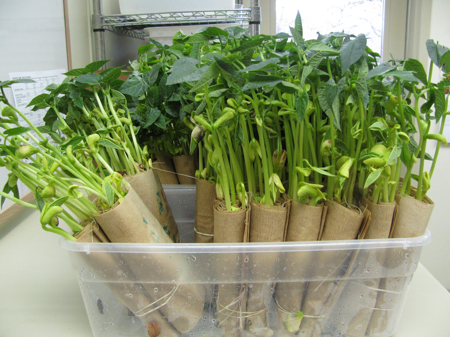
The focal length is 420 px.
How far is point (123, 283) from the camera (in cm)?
44.8
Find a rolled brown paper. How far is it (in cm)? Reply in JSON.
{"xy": [155, 200], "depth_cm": 54.7}
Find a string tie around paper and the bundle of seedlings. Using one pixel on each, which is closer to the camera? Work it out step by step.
String tie around paper: at (377, 288), depth ≈ 46.2 cm
Bundle of seedlings: at (163, 112), depth ≈ 58.3 cm
Depths: 46.2 < 58.3
Closer: string tie around paper
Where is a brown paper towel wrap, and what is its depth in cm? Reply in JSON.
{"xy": [152, 231], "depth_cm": 47.8}
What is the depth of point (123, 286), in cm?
45.0
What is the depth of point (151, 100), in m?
0.56
